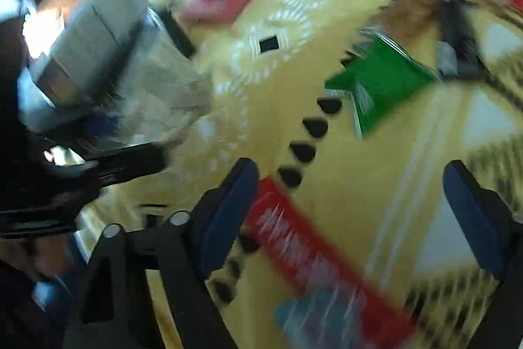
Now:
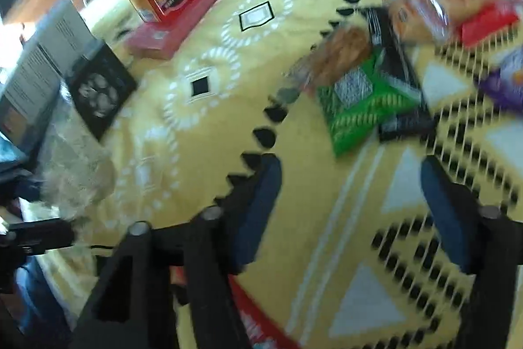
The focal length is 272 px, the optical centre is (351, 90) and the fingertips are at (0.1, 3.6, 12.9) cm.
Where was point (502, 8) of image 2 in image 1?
out of view
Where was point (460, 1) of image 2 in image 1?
out of view
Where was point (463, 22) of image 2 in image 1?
out of view
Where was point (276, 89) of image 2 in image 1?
[349, 43]
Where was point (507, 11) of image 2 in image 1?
out of view
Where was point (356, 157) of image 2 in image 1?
[431, 99]
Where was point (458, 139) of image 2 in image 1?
[518, 82]
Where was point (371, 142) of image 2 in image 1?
[444, 84]
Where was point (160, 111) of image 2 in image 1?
[226, 68]
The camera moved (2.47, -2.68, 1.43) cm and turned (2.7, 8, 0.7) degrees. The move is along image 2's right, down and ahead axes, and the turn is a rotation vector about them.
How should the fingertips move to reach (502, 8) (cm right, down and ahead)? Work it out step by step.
In image 1: out of view, so can't triangulate
Estimated depth ≈ 19.3 cm
Right of the camera ≈ 12.4 cm
Down from the camera ≈ -6.8 cm
Offset = (right, down, depth) − fingertips = (12.4, -6.8, 19.3) − (0.1, 3.6, 12.9) = (12.3, -10.4, 6.4) cm
Between the fingers? no
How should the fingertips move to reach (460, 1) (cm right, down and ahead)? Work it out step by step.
In image 1: out of view, so can't triangulate
Estimated depth ≈ 18.5 cm
Right of the camera ≈ 8.2 cm
Down from the camera ≈ -6.7 cm
Offset = (right, down, depth) − fingertips = (8.2, -6.7, 18.5) − (0.1, 3.6, 12.9) = (8.1, -10.3, 5.6) cm
Between the fingers? no
